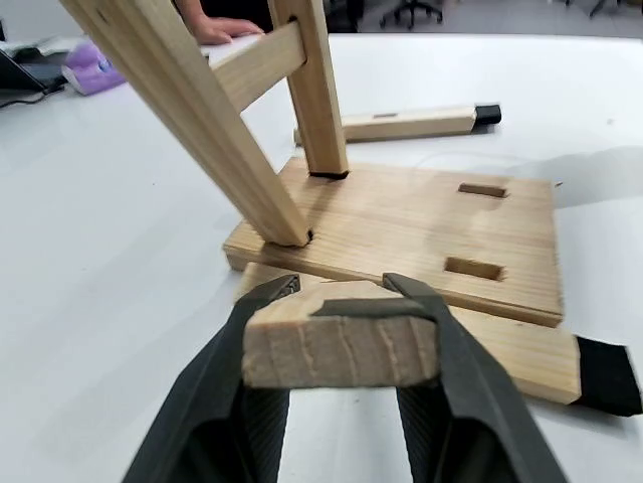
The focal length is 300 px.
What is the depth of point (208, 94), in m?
0.139
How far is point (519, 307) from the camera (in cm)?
17.8
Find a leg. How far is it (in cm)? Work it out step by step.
Position in the image: (311, 85)
Edge pixels: (291, 91), (334, 83)
Apparent span = sqrt((334 - 291)^2 + (91 - 83)^2) = 44 px
Actual span: about 3.6 cm
Distance from the camera = focal length * actual span / apparent span = 300 * 3.6 / 44 = 24.5 cm
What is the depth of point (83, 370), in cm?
20.4
